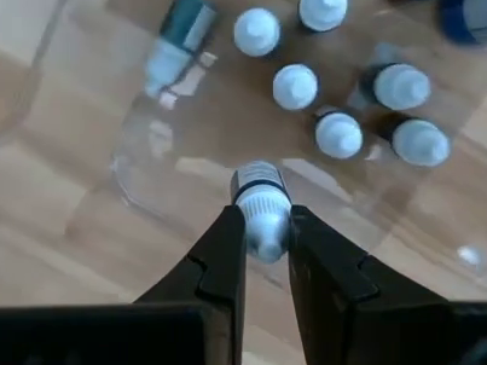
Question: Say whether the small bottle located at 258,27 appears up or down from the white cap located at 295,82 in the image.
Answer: up

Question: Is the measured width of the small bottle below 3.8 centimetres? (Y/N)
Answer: Y

